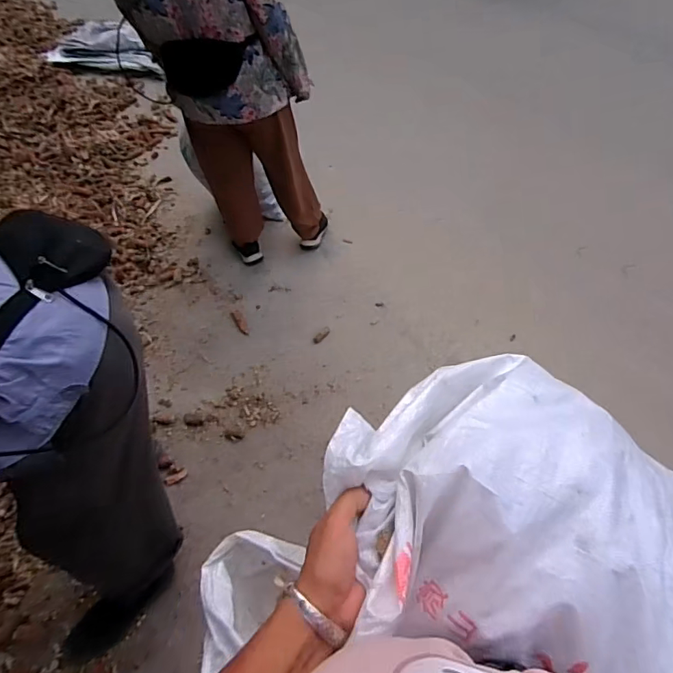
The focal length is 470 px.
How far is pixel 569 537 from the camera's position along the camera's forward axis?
41.7cm

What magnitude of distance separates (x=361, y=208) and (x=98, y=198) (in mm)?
1250

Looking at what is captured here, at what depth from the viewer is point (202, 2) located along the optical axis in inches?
47.14

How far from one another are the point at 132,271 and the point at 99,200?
1.702ft

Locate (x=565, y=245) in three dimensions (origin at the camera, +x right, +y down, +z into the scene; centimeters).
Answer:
(110.1, -43.9, 210.9)

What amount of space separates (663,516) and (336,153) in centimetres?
236.9

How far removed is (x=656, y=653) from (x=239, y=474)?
1260 millimetres

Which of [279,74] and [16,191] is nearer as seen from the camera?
[279,74]

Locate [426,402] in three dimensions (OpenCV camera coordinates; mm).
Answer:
(96, 67, 495)

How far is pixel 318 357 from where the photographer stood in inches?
68.17

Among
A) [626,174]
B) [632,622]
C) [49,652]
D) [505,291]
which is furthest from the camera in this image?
[626,174]

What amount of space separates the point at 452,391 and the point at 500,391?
58 millimetres

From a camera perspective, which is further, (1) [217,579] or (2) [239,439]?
(2) [239,439]

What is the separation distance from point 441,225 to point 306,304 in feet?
2.480

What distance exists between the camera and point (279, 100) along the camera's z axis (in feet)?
4.885

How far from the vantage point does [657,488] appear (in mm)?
455

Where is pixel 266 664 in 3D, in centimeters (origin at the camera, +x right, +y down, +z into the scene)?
(-4.8, 24.0, 39.2)

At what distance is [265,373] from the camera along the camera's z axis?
1707 mm

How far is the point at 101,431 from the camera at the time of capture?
820mm

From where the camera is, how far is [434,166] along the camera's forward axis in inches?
92.81

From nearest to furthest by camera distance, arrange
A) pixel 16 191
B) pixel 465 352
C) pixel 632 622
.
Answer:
pixel 632 622, pixel 465 352, pixel 16 191

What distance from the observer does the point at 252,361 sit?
5.680 ft
